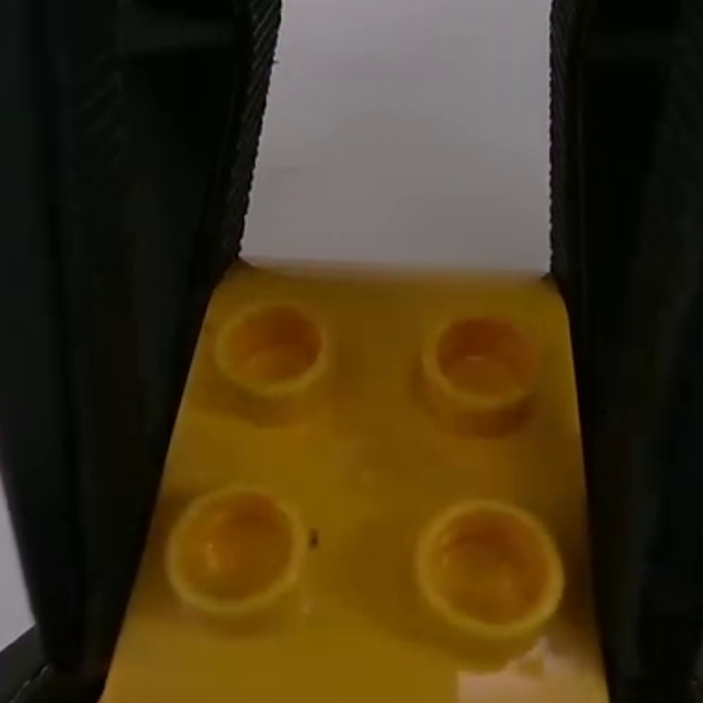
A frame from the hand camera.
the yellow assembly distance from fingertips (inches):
2
